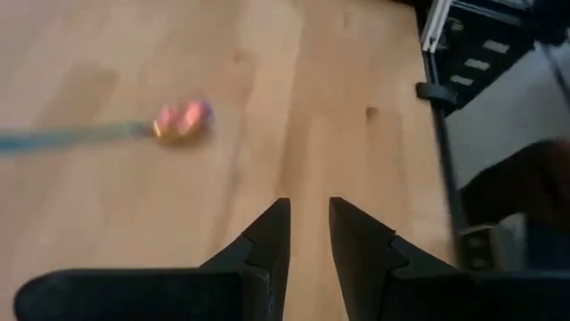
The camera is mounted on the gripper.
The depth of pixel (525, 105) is 1.799 m.
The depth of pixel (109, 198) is 0.247 m.
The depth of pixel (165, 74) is 0.324 m.
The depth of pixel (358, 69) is 0.395 m.
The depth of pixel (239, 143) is 0.300 m.
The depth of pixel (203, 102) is 0.314 m.
